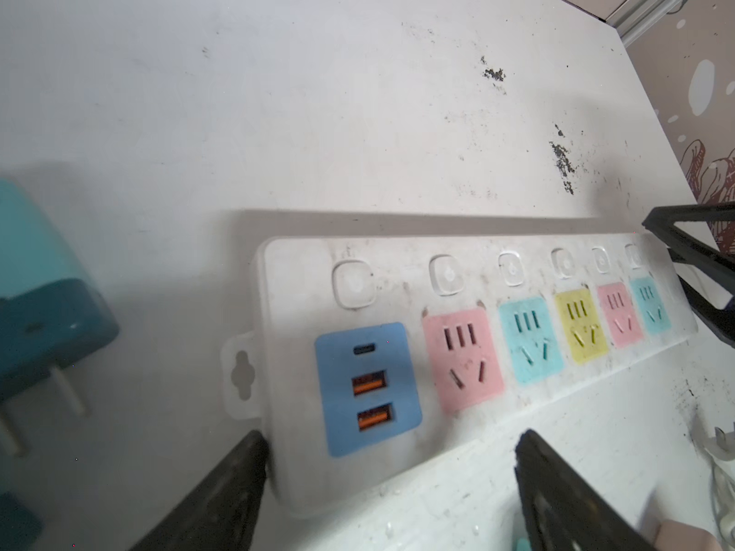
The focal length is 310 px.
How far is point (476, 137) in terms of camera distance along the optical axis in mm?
212

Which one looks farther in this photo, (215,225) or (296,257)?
(215,225)

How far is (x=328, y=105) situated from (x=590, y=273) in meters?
0.165

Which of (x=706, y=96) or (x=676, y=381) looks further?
(x=706, y=96)

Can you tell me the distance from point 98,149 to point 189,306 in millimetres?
62

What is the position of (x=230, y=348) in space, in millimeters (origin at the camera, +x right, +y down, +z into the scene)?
(-49, 25, 118)

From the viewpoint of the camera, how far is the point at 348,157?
6.40 inches

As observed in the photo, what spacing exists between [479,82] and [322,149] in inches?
6.17

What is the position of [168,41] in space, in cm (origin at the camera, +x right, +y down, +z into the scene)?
(-8.6, -9.6, 14.0)

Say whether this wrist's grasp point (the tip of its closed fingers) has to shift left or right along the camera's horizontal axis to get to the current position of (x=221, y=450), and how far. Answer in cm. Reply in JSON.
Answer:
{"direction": "left", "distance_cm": 5.5}

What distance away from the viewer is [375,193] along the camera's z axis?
163mm

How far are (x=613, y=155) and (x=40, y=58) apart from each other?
41.7cm

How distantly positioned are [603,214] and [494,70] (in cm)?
15.1

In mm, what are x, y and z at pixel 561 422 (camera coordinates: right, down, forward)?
(113, 79, 173)

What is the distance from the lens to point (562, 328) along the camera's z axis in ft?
0.451

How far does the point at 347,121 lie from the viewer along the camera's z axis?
6.64 inches

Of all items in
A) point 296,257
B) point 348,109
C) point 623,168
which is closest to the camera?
point 296,257

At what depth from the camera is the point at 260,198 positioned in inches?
5.42

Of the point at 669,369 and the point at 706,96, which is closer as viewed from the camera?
the point at 669,369

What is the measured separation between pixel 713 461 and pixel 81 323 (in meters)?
0.395

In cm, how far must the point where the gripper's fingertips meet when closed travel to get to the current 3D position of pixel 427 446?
1.3

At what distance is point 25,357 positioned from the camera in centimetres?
8.0

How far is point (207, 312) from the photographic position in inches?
4.65

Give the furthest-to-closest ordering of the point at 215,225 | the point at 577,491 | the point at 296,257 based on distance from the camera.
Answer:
the point at 215,225 > the point at 296,257 > the point at 577,491

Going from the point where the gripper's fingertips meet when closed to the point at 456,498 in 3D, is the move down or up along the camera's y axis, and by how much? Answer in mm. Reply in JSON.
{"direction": "down", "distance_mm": 42}

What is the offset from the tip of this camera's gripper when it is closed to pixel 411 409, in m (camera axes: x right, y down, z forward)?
(0.008, -0.009, 0.003)

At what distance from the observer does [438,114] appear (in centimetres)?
20.2
